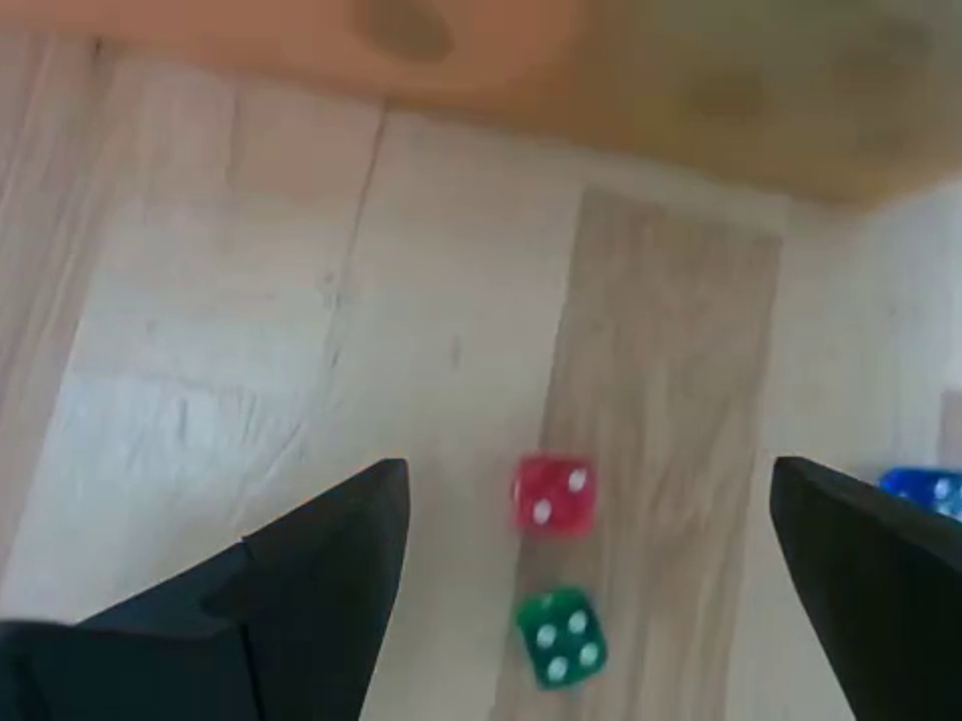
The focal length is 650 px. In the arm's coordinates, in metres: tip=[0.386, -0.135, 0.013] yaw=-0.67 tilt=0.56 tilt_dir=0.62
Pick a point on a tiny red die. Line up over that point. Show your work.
Tiny red die: at (558, 481)
Going straight down, the gripper lands at: (591, 480)
Gap right in the picture ≈ -0.006 m
Gap up in the picture ≈ 0.000 m
Picture right, in the arm's axes = (cos(yaw), sin(yaw)) = (cos(-0.67), sin(-0.67)) = (0.784, -0.621)
Picture up, in the arm's axes = (-sin(yaw), cos(yaw)) = (0.621, 0.784)
Move = gap right × picture right + gap up × picture up = -0.006 × (0.784, -0.621) + 0.000 × (0.621, 0.784) = (-0.005, 0.004) m
Goal = tip + move = (0.386, -0.135) + (-0.005, 0.004) = (0.381, -0.131) m
Length of the move = √((-0.005)² + 0.004²) = 0.006 m
Lined up before the move (within 0.02 m)? 0.006 < 0.02, so yes
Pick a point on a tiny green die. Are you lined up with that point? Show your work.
Tiny green die: at (562, 629)
Going straight down, the gripper lands at: (591, 480)
Gap right in the picture ≈ -0.005 m
Gap up in the picture ≈ -0.026 m
Picture right, in the arm's axes = (cos(yaw), sin(yaw)) = (cos(-0.67), sin(-0.67)) = (0.784, -0.621)
Picture up, in the arm's axes = (-sin(yaw), cos(yaw)) = (0.621, 0.784)
Move = gap right × picture right + gap up × picture up = -0.005 × (0.784, -0.621) + (-0.026) × (0.621, 0.784) = (-0.020, -0.017) m
Goal = tip + move = (0.386, -0.135) + (-0.020, -0.017) = (0.366, -0.152) m
Length of the move = √((-0.020)² + (-0.017)²) = 0.026 m
Lined up (within 0.02 m)? 0.026 ≥ 0.02, so no
